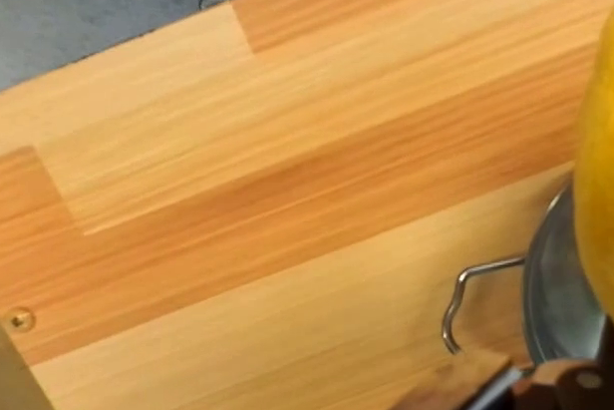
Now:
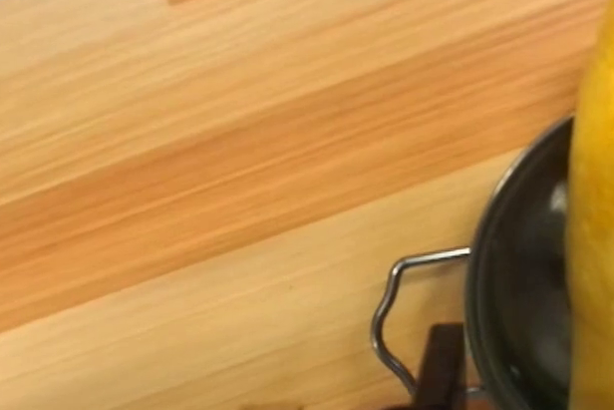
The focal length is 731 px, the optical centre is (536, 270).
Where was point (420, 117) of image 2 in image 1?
[470, 142]
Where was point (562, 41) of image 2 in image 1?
[590, 76]
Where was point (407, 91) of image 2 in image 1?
[458, 121]
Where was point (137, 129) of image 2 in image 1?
[227, 159]
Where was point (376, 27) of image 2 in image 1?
[432, 68]
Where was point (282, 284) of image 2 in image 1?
[354, 286]
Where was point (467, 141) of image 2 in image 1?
[510, 161]
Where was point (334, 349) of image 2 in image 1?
[399, 338]
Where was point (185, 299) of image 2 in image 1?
[272, 301]
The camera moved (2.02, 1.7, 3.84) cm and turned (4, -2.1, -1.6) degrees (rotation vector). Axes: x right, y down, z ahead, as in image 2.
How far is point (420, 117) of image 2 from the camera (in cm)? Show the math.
Match in image 1: (470, 142)
Lens distortion: small
Corrected for the turn = (470, 142) rotated by (-4, 2.1, 1.6) degrees = (500, 193)
Shift in x = 500 − 420 = 80 px
Pixels from centre = 500 − 536 = -36 px
Depth = (focal length × move right − pixels from centre × move ahead) / shift = (731 × 2.02 − (-36) × 3.84) / 80 = (1476.62 − (-138.24)) / 80 = 1614.86 / 80 = 20.2 cm
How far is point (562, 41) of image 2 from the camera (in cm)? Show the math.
Match in image 1: (590, 76)
Lens distortion: small
Corrected for the turn = (590, 76) rotated by (-4, 2.1, 1.6) degrees = (621, 131)
Shift in y = 131 − 41 = 90 px
Pixels from centre = 131 − 270 = -139 px
Depth = (focal length × move down − pixels from centre × move ahead) / shift = (731 × 1.7 − (-139) × 3.84) / 90 = (1242.7 − (-533.76)) / 90 = 1776.46 / 90 = 19.7 cm
